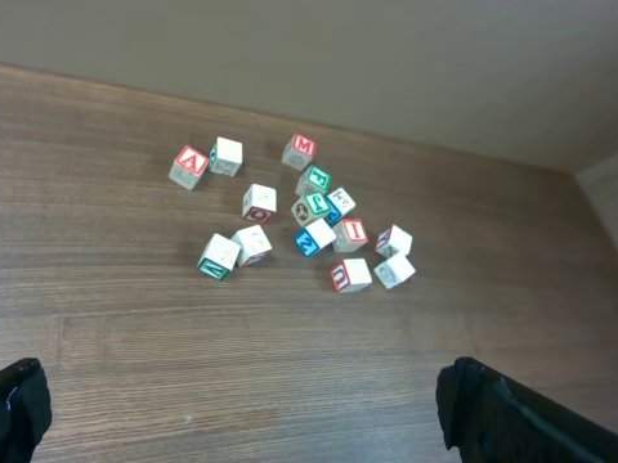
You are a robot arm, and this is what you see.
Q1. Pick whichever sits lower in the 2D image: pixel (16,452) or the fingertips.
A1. Pixel (16,452).

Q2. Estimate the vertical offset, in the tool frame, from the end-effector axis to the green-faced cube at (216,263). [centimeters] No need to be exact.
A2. Down 13 centimeters.

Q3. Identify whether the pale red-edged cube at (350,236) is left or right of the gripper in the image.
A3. Right.

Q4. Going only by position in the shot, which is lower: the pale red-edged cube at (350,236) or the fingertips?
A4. The fingertips.

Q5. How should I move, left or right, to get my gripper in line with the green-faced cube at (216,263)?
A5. Left.

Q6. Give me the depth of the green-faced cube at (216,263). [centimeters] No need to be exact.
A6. Approximately 40 centimeters.

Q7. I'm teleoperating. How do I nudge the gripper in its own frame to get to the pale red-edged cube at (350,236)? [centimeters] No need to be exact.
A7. Right 12 centimeters; down 15 centimeters; forward 37 centimeters.

